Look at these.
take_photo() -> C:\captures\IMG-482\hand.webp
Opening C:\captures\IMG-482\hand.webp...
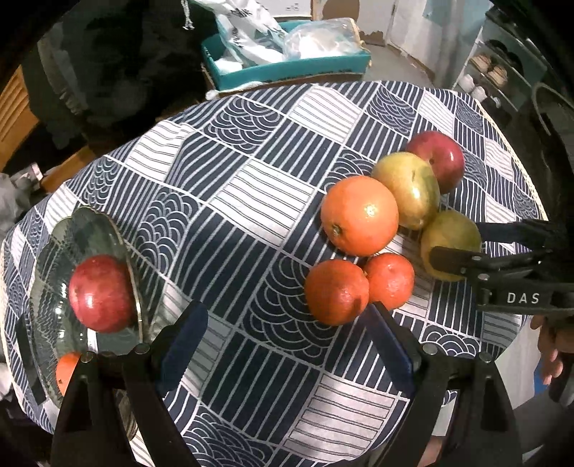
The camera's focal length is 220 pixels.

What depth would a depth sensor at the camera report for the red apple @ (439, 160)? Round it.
approximately 7 inches
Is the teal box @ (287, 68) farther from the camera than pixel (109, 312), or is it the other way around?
the teal box @ (287, 68)
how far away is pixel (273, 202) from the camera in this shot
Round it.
approximately 8 inches
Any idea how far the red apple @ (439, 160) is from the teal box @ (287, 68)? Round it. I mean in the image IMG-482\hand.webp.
approximately 13 inches
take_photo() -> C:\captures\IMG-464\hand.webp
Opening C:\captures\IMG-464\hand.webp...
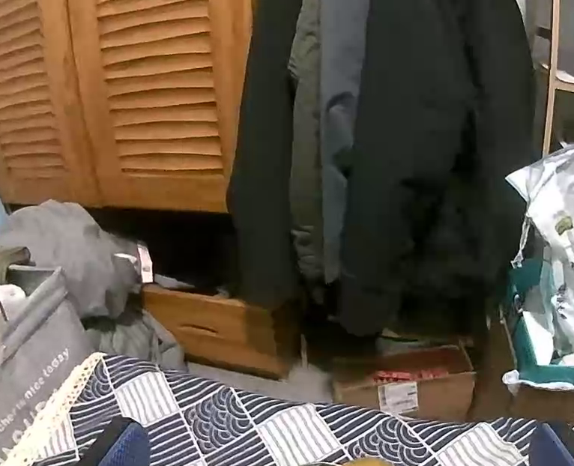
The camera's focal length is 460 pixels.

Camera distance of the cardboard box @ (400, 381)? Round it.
approximately 32 inches
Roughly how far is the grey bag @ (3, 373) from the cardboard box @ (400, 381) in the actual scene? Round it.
approximately 27 inches
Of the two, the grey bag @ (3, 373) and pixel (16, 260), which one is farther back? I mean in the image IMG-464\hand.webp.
pixel (16, 260)
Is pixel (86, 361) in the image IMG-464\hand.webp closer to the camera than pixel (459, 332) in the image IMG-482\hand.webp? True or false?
false
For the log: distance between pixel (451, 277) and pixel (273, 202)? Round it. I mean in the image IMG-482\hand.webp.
approximately 7 inches
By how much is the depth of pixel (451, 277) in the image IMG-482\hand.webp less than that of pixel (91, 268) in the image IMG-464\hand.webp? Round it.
27 inches
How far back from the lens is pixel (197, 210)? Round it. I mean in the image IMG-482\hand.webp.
approximately 7 inches
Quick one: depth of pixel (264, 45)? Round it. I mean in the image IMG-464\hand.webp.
approximately 26 inches
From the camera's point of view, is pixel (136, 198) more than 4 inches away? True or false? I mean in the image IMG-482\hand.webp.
true
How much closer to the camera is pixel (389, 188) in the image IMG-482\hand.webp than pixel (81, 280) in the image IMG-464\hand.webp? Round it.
25 inches
